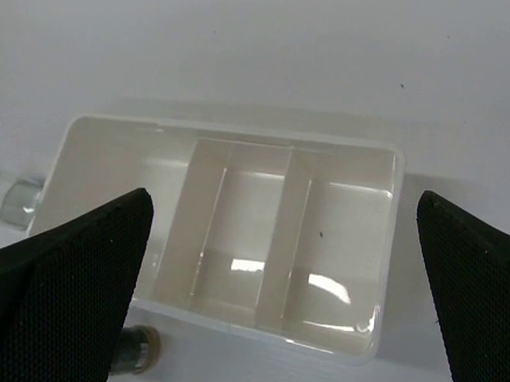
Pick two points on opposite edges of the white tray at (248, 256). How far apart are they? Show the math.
Real span ≈ 14.2 cm
Edges: (198, 323), (230, 129)
Span in pixels = sqrt((230 - 198)^2 + (323 - 129)^2) = 197 px
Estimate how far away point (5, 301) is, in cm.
7.7
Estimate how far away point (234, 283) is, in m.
0.396
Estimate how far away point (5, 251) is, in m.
0.093
